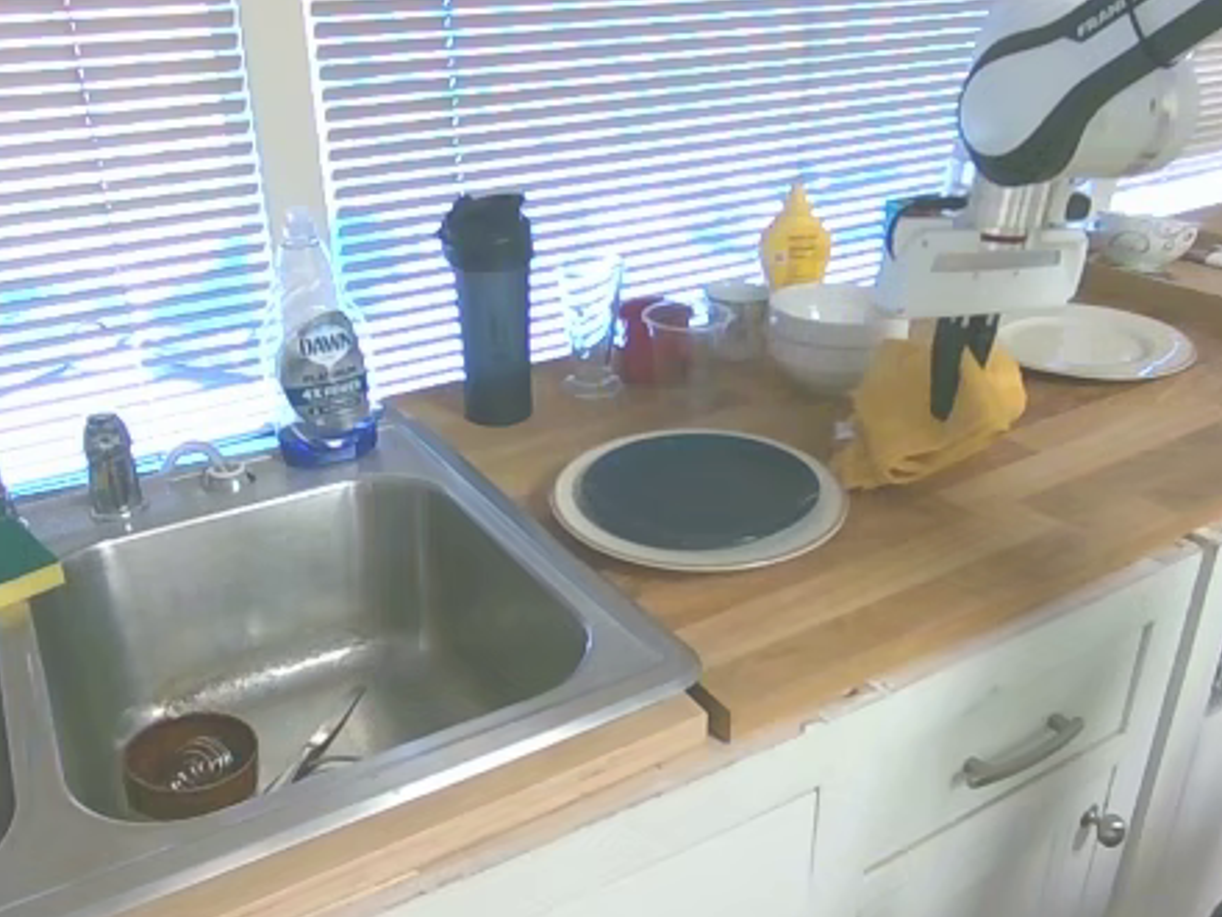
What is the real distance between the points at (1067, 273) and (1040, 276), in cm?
3.1
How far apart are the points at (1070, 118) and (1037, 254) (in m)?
0.235
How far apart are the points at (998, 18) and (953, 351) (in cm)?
26.6
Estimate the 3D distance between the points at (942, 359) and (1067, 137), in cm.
26.8
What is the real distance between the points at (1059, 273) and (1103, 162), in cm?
19.5
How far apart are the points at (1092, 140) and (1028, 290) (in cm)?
21.7
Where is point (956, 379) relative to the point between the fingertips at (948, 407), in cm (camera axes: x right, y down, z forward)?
-0.2, -2.3, -2.5
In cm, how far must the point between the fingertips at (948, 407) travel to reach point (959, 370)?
4.1
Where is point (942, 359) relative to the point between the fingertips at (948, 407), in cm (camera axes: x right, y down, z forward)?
-1.4, -4.0, -2.5
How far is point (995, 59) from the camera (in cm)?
74.2
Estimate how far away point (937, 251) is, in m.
0.883
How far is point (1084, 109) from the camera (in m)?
0.703
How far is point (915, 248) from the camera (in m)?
0.870
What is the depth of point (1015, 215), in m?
0.867
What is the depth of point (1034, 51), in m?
0.718
